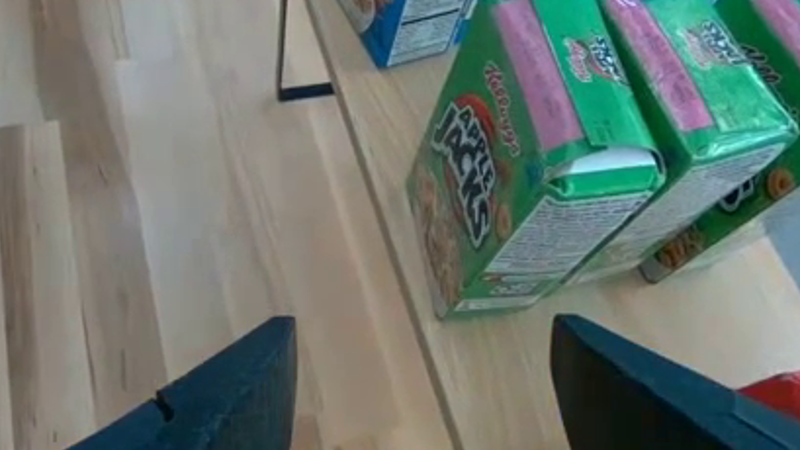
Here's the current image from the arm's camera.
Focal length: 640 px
<question>Tell me if the fingertips are on the left or right side of the green cereal box near <536, 169> as seen in the image.</question>
<answer>left</answer>
<question>gripper goes 39 millimetres forward, fingertips past the green cereal box near <536, 169>? True or false?</question>
<answer>false</answer>
